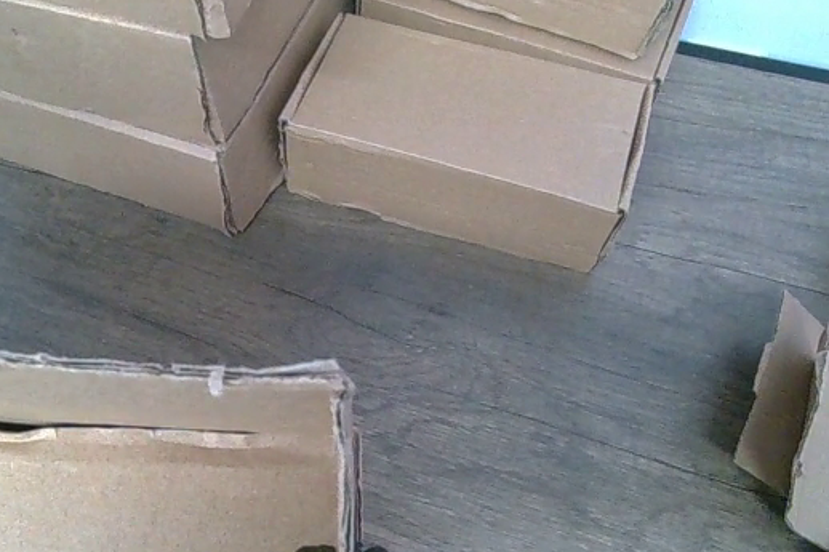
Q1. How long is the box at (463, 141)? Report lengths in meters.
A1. It comes to about 0.18 m.

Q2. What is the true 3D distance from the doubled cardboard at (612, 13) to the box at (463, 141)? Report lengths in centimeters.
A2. I'd say 11 cm.

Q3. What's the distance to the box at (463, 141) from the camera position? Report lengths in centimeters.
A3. About 32 cm from the camera.

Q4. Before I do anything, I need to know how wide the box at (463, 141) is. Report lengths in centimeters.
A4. I'd put it at 11 cm.

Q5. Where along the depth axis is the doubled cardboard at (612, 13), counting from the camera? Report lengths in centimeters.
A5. 33 cm or so.

